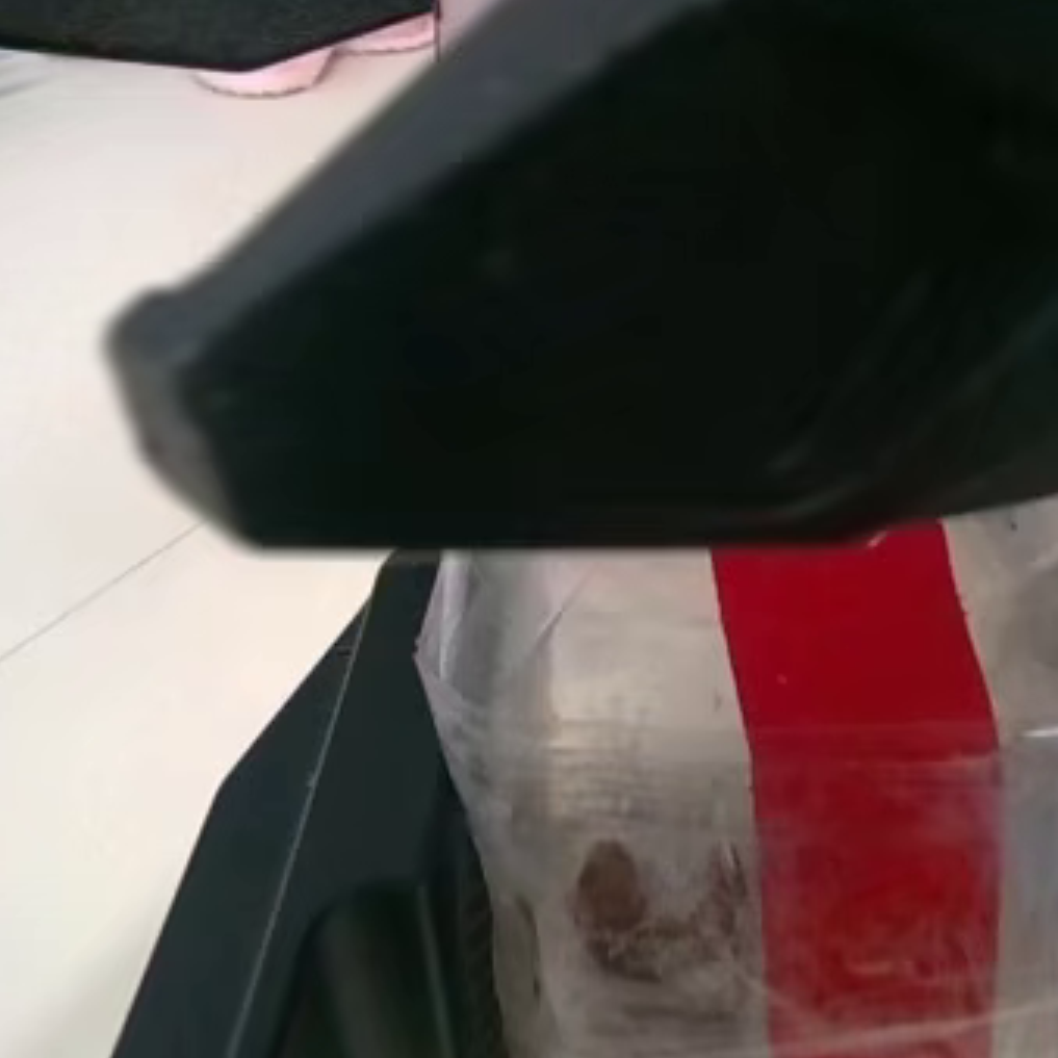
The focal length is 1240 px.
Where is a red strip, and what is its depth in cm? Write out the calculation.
Position in the image: (866, 706)
Opposite edges: (761, 857), (997, 831)
Span in pixels = √((997 − 761)² + (857 − 831)²) = 237 px
Real span ≈ 1.1 cm
Depth = focal length × real span ÷ span in pixels = 1240 × 1.1 ÷ 237 = 5.8 cm
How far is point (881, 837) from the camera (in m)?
0.06
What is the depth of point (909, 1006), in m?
0.06
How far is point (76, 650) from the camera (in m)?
0.28
